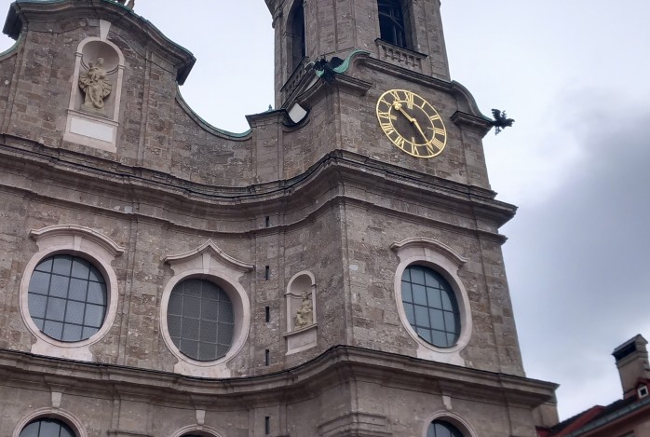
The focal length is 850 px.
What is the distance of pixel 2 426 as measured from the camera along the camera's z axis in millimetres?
14906

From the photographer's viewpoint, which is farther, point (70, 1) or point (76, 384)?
point (70, 1)

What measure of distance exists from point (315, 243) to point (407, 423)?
438 centimetres

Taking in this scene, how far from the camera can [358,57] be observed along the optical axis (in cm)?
2075

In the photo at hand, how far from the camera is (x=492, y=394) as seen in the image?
17500 mm

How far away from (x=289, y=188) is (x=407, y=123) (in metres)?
3.47

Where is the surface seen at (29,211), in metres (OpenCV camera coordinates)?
(-5.96, -0.15, 17.19)

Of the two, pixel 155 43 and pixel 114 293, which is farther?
pixel 155 43

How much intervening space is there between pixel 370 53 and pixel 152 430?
1048cm

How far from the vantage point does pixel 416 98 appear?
69.2ft

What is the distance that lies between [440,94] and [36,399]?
1207cm

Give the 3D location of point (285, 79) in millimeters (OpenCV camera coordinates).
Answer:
(-1126, -3949, 24281)

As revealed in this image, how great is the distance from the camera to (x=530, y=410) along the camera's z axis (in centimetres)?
1792

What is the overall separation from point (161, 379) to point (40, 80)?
7.31m

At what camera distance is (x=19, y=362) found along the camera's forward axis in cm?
1524

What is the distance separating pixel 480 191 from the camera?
20.2 metres

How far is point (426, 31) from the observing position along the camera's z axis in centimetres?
2328

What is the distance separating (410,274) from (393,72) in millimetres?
5468

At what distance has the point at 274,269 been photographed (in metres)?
18.6

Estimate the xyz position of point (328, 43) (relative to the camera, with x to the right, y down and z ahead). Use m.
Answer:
(0.08, -4.53, 22.06)
